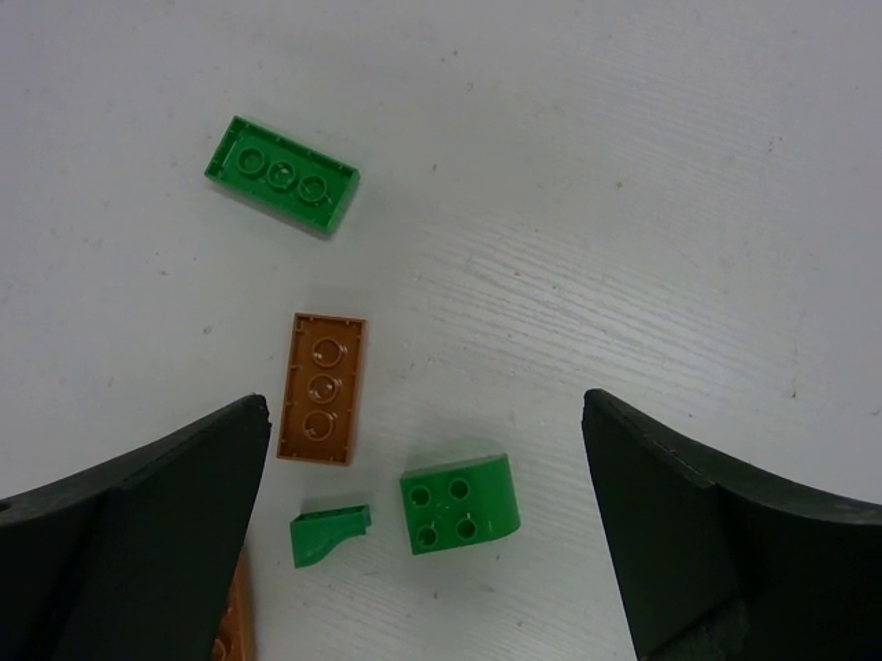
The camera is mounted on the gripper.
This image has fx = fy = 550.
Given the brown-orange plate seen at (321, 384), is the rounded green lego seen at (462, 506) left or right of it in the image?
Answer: Right
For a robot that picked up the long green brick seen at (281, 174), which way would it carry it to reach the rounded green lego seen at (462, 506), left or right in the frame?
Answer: Right
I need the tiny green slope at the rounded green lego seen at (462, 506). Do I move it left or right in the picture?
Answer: Right
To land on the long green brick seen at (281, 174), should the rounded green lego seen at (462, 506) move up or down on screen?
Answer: Up
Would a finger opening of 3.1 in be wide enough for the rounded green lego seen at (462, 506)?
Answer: Yes
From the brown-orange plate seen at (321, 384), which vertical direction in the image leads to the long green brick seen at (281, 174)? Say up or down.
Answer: Up
